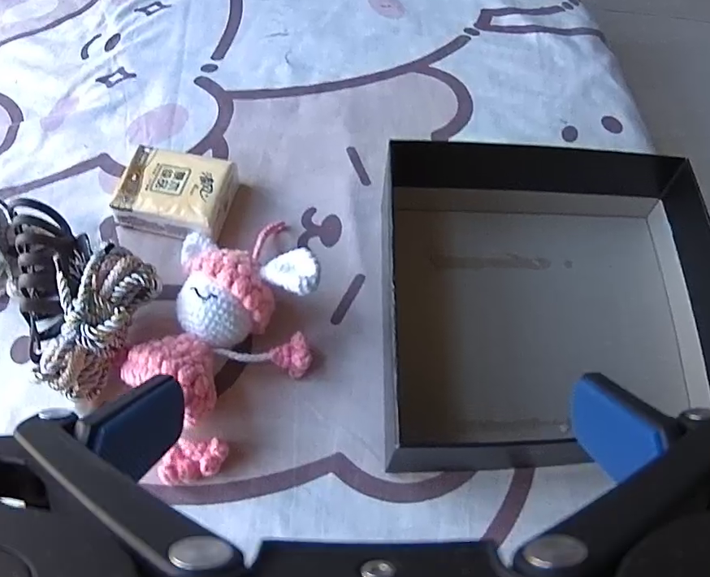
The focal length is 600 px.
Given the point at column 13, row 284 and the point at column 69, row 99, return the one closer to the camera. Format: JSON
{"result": "point at column 13, row 284"}
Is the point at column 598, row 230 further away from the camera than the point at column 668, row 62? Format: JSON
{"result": false}
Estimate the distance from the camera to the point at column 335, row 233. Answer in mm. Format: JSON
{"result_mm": 392}
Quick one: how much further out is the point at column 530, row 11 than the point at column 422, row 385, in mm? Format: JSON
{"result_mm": 171}
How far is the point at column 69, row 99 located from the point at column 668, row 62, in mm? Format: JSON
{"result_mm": 778}
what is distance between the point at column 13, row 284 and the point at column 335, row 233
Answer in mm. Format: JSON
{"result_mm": 221}
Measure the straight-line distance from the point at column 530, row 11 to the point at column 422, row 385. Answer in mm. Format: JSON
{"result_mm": 382}
